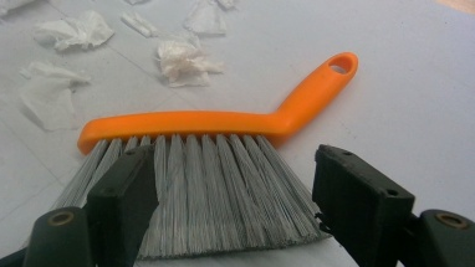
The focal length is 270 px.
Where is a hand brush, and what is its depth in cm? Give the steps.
Pixel: (238, 206)
Edge pixels: (200, 112), (237, 250)
Span in pixels = √((237 - 200)² + (250 - 112)²) = 143 px
Physical span ≈ 7.7 cm
Depth = focal length × physical span / span in pixels = 270 × 7.7 / 143 = 14.5 cm
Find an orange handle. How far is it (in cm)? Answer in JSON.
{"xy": [277, 124], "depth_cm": 15.8}
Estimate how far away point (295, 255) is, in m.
0.13
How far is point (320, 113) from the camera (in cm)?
19.1
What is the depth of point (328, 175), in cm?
8.8
